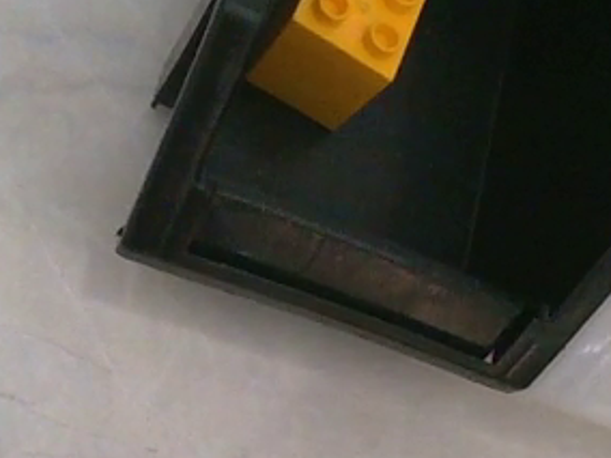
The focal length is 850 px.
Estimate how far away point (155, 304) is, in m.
0.232
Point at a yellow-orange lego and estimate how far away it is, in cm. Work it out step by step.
Position in the image: (338, 52)
Opposite edges: (298, 8), (398, 67)
Apparent size = sqrt((398 - 298)^2 + (67 - 8)^2) = 116 px
Actual size: about 3.1 cm
Depth = focal length * actual size / apparent size = 850 * 3.1 / 116 = 22.7 cm
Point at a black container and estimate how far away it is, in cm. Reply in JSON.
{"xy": [467, 220], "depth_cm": 27.5}
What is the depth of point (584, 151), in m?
0.234
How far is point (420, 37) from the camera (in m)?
0.280
